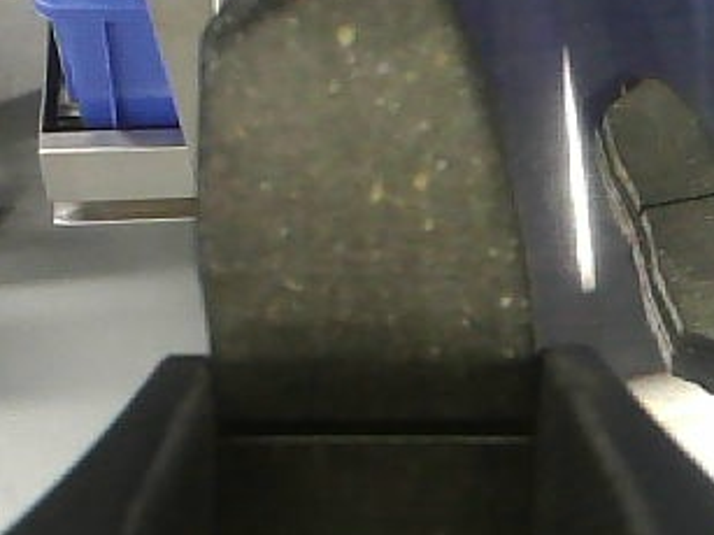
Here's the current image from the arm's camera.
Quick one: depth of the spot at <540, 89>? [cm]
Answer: The spot at <540, 89> sits about 38.8 centimeters away.
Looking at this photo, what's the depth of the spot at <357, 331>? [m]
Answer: The depth is 0.113 meters.
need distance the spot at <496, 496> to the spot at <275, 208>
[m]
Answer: About 0.037 meters apart.
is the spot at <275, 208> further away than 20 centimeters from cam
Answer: no
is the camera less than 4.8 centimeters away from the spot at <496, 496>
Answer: no
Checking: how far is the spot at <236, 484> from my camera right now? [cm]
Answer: I'd say 11.6 centimeters.
